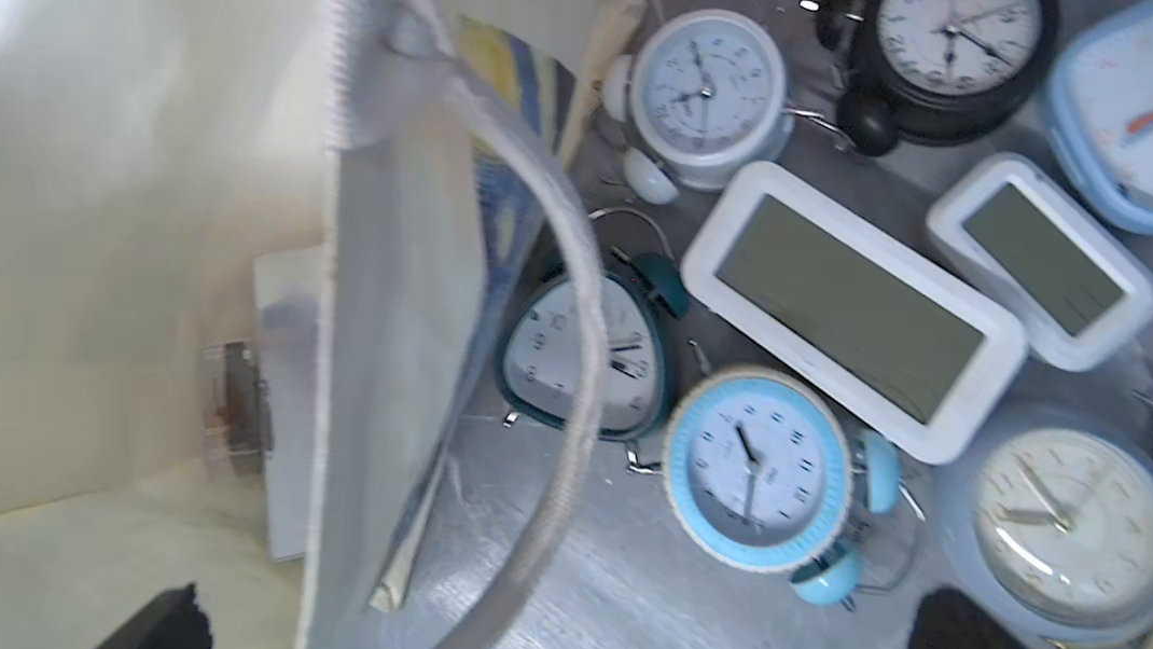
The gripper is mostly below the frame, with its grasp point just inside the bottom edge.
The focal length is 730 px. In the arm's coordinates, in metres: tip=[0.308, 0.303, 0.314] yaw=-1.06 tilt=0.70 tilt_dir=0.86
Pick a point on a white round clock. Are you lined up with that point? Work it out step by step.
White round clock: at (1065, 526)
Going straight down, the gripper lands at: (717, 442)
Error right in the picture ≈ 0.137 m
Error up in the picture ≈ -0.026 m
Picture right, in the arm's axes = (cos(yaw), sin(yaw)) = (cos(-1.06), sin(-1.06)) = (0.489, -0.872)
Picture up, in the arm's axes = (-sin(yaw), cos(yaw)) = (0.872, 0.489)
Move = error right * picture right + error up * picture up = 0.137 * (0.489, -0.872) + (-0.026) * (0.872, 0.489) = (0.044, -0.132) m
New position = tip + move = (0.308, 0.303) + (0.044, -0.132) = (0.352, 0.171) m
Length of the move = sqrt(0.044^2 + (-0.132)^2) = 0.139 m
Lined up (within 0.02 m)? 0.139 >= 0.02, so no
